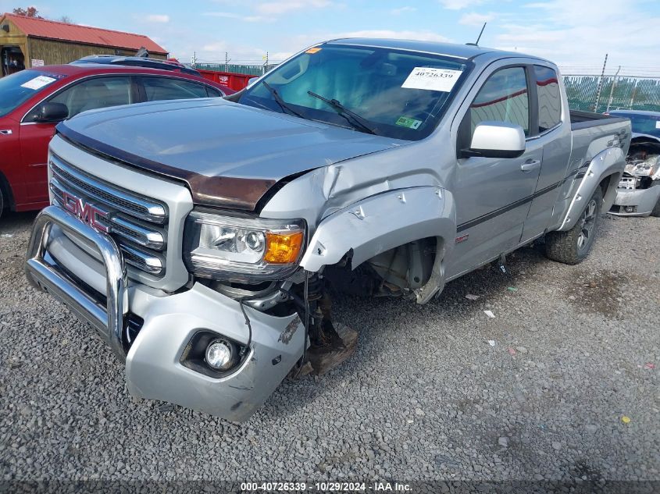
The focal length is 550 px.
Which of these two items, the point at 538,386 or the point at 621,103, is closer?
the point at 538,386

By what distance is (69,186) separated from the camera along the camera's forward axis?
103 inches

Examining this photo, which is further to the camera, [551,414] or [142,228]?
[551,414]

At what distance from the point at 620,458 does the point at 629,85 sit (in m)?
17.8

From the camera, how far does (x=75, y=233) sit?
234 centimetres

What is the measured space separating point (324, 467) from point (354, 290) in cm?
123

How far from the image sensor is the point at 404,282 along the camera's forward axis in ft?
10.5

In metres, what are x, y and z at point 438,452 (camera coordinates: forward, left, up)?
(2.63, -0.52, -0.99)

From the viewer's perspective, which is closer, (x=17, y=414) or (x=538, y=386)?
(x=17, y=414)

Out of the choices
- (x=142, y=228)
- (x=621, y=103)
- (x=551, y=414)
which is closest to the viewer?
(x=142, y=228)

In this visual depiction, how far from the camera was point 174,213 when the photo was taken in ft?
6.90

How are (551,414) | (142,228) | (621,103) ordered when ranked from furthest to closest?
(621,103) > (551,414) > (142,228)

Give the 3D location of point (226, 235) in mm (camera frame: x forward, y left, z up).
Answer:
(2162, 408, 46)

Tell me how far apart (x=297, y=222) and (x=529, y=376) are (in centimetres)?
206

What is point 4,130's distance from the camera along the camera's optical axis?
188 inches

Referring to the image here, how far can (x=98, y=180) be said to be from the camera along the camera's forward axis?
2398 mm

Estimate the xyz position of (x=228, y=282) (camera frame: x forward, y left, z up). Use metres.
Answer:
(2.31, 0.43, -0.15)

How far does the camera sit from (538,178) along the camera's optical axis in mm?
4059

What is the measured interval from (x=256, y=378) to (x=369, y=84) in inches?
79.8

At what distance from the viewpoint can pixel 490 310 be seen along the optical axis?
4.29 metres

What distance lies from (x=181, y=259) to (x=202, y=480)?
3.14 feet

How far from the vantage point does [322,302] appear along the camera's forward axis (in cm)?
281

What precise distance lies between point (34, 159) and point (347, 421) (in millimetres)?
3860
